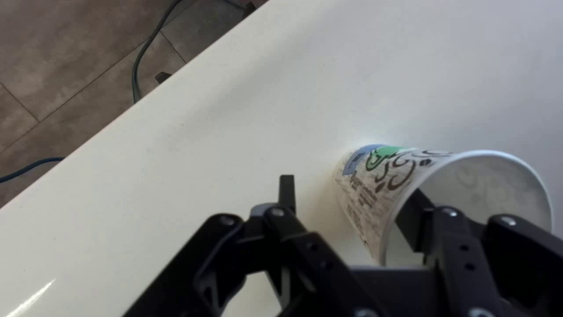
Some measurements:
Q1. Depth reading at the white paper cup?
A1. 17.7 cm.

